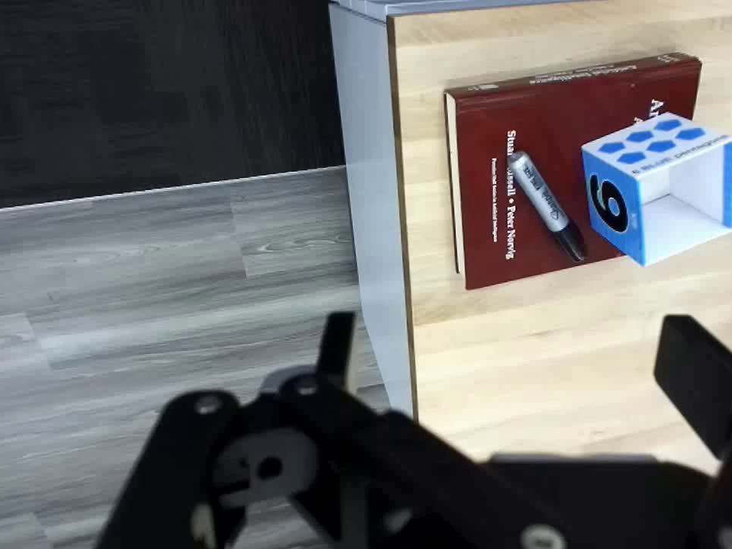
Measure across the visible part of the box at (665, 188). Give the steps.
Actual span ≈ 12.5 cm
Edges: (639, 122), (689, 247)
Span in pixels = √((689 − 639)² + (247 − 122)²) = 135 px
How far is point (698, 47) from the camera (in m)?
0.551
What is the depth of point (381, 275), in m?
0.824
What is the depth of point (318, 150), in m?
1.385
